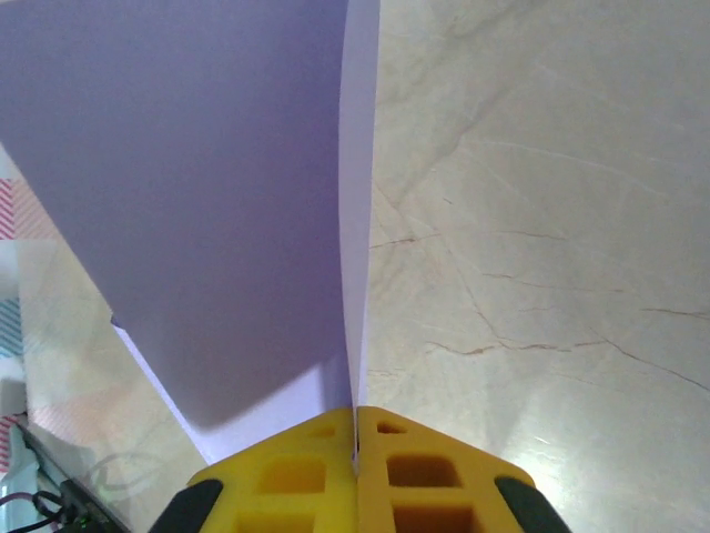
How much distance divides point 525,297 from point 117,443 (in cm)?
41.3

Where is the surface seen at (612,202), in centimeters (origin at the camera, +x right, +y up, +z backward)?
(8.5, 2.1, -14.0)

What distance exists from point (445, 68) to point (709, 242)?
110 mm

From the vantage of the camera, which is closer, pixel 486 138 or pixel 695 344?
pixel 695 344

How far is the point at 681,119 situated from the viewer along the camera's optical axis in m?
0.128

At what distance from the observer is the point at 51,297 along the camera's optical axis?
0.504m

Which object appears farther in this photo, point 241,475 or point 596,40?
point 596,40

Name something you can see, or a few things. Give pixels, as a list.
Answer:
- folded paper [222, 200]

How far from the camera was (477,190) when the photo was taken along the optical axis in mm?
169

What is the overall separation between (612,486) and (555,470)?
1.8 cm

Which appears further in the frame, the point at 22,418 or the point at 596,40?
the point at 22,418

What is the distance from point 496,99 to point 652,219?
6.8 cm

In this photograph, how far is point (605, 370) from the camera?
145 mm

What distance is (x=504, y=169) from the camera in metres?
0.162

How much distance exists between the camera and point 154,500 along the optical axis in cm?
37.0

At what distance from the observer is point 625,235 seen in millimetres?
139

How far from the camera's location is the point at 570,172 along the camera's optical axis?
148mm

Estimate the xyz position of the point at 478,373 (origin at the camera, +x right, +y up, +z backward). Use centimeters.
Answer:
(5.2, -4.2, -17.4)
